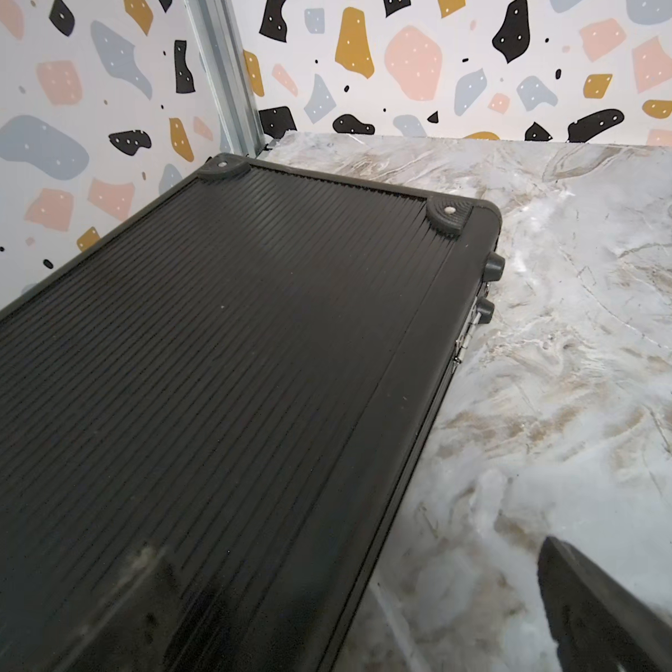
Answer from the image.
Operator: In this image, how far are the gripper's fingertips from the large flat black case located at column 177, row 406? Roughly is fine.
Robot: 92 millimeters.
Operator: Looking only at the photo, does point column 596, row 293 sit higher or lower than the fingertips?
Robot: Higher.
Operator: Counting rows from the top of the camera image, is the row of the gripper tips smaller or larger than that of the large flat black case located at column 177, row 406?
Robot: Larger.
